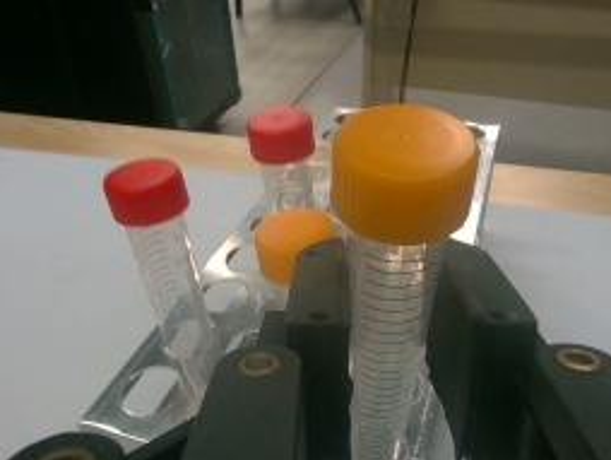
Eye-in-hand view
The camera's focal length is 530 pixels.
> Suppose the frame gets spun around a half turn. Would the red cap at pixel (143, 186) then be to the right or left of the orange-capped tube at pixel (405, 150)?
right
> A shout from the camera bounces off each object. Which of the orange-capped tube or the red cap at pixel (143, 186) sends its echo back quicker?
the orange-capped tube
> Would the orange-capped tube have to shift right in the image to move horizontally toward the red cap at pixel (143, 186)?
no
> Is it correct to say that the orange-capped tube sits nearer to the camera than the red cap at pixel (143, 186)?
yes
